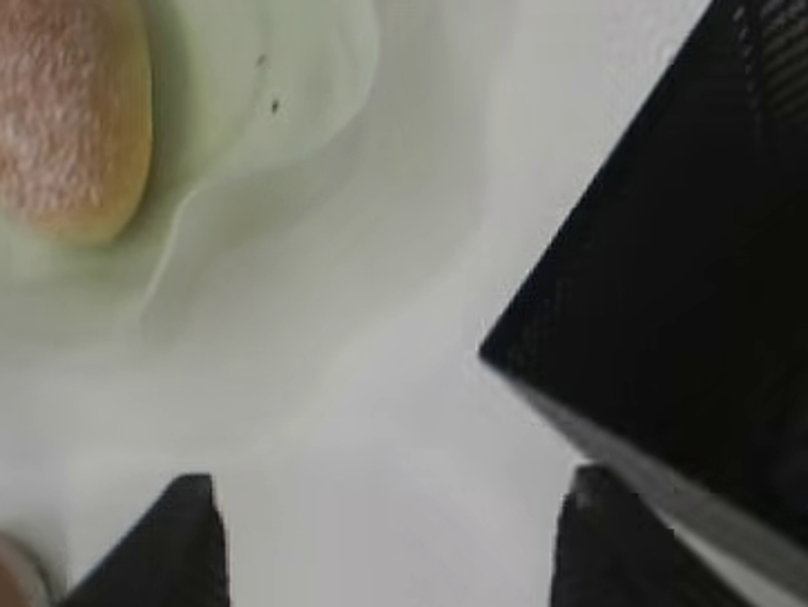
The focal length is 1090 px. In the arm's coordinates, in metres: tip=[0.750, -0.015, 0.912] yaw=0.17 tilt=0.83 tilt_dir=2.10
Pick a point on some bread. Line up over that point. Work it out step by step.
Bread: pixel (21, 59)
Going straight down, the gripper lands at: (589, 573)
Offset right in the image ≈ -0.125 m
Offset up in the image ≈ 0.126 m
Image right, in the arm's axes = (cos(yaw), sin(yaw)) = (cos(0.17), sin(0.17)) = (0.986, 0.169)
Image up, in the arm's axes = (-sin(yaw), cos(yaw)) = (-0.169, 0.986)
Move = offset right * image right + offset up * image up = -0.125 * (0.986, 0.169) + 0.126 * (-0.169, 0.986) = (-0.145, 0.103) m
Goal = tip + move = (0.750, -0.015) + (-0.145, 0.103) = (0.605, 0.088) m
Distance to move = sqrt((-0.145)^2 + 0.103^2) = 0.178 m
Lined up already (within 0.02 m)? 0.178 >= 0.02, so no
